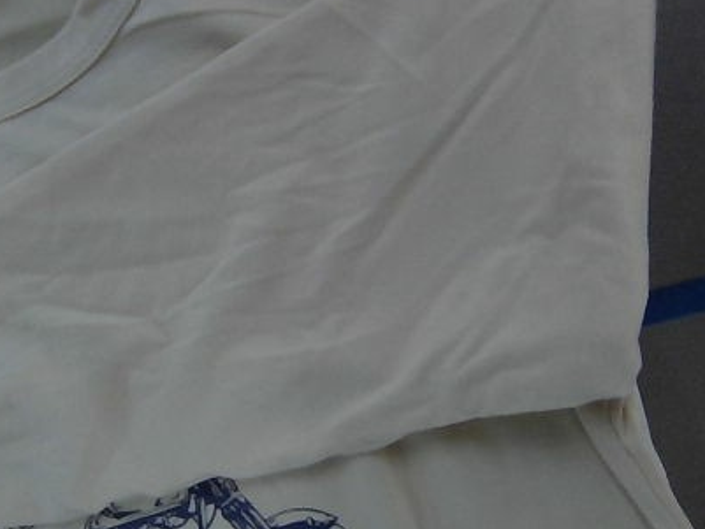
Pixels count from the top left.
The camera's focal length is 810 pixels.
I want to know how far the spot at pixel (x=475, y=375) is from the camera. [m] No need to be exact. Around 0.24 m
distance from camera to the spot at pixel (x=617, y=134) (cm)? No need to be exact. Around 23 cm
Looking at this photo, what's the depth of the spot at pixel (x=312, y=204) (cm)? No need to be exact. Around 26 cm
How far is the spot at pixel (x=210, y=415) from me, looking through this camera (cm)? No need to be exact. Around 26 cm
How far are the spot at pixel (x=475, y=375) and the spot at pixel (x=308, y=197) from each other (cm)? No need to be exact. Around 8 cm
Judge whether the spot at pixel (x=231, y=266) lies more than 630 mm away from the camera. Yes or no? No
